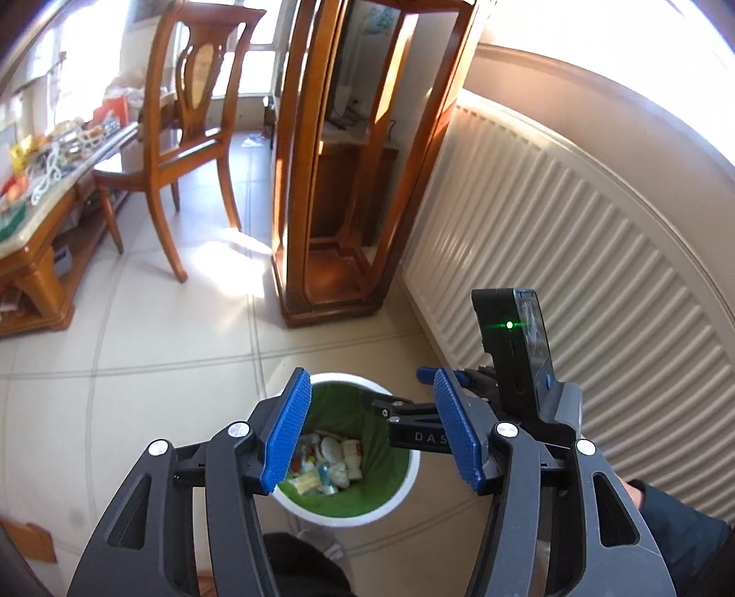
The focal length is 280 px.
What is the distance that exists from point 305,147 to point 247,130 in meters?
2.494

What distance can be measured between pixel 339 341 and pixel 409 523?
0.559m

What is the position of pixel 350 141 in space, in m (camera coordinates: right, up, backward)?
(-0.067, 0.597, -0.887)

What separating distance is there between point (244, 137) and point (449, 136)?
2210 mm

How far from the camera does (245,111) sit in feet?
7.110

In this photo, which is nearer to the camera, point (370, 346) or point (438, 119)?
point (438, 119)

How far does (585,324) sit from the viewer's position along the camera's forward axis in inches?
15.08

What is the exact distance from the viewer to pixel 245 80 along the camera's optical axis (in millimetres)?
2020

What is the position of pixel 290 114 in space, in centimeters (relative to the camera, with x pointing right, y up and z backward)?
(-21.6, 53.6, -62.7)

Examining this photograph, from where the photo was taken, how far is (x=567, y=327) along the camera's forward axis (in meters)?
0.417

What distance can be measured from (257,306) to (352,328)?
1.031 ft

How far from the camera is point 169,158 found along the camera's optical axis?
2.063 feet

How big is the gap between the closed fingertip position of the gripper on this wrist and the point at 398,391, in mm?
693

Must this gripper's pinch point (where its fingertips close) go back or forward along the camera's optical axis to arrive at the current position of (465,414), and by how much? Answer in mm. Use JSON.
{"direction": "back", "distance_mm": 55}

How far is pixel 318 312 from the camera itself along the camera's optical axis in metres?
0.835

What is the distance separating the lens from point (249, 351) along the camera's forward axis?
0.761m

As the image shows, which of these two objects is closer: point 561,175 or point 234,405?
point 561,175

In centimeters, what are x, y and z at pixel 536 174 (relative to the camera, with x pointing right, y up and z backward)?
(30.4, 24.5, -41.1)

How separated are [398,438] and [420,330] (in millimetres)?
808

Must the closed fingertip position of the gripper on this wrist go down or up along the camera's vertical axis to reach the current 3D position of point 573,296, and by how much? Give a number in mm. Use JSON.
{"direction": "up", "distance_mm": 56}

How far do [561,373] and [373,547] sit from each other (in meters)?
0.553

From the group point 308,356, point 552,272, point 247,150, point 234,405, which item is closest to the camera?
point 552,272

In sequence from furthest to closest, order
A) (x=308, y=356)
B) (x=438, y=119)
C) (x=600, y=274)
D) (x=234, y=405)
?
(x=308, y=356), (x=234, y=405), (x=438, y=119), (x=600, y=274)

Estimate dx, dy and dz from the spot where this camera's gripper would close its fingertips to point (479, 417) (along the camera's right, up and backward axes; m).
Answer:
(0.033, 0.003, 0.056)

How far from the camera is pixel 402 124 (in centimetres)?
90.4

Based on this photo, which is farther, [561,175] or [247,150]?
[247,150]

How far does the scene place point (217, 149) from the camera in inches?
32.41
